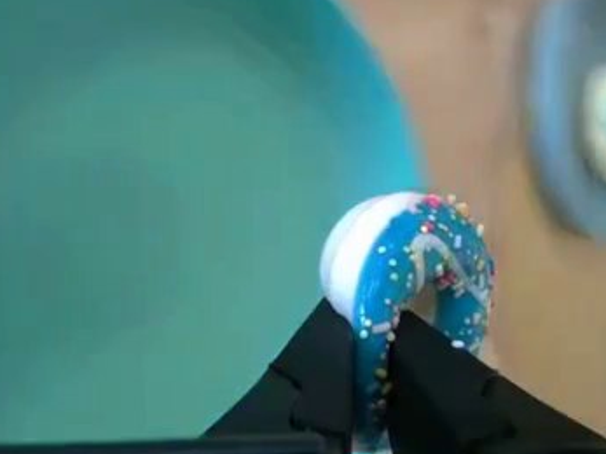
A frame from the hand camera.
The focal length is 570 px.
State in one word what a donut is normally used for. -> eating
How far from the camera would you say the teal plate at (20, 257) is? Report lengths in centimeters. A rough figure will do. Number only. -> 13
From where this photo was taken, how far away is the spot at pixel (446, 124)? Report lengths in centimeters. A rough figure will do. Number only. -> 27
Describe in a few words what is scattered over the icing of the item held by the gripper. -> small multicolored sprinkles
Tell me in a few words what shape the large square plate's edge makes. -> a curve; the plate is round
